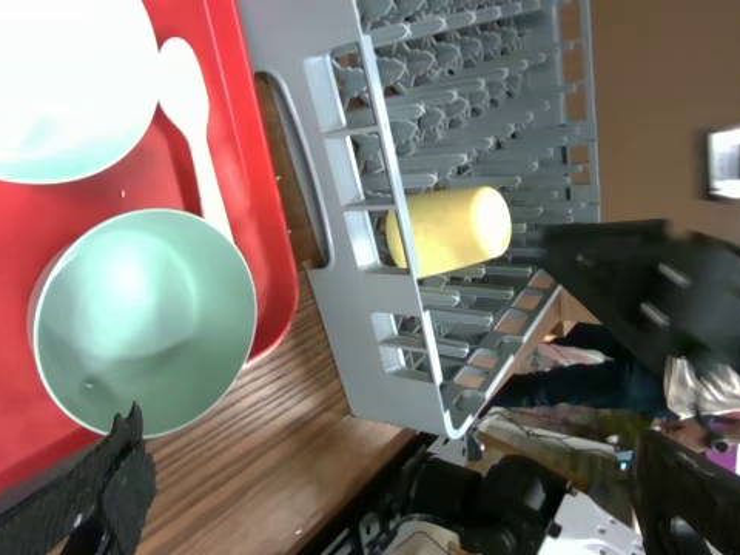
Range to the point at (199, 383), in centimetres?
29.6 centimetres.
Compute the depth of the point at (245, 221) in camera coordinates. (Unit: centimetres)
35.4 centimetres.
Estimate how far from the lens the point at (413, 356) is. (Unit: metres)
0.398 metres.
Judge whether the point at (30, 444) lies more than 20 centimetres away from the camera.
Yes.
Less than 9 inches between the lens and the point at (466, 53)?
No.
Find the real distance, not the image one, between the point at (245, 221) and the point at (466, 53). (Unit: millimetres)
329 millimetres.
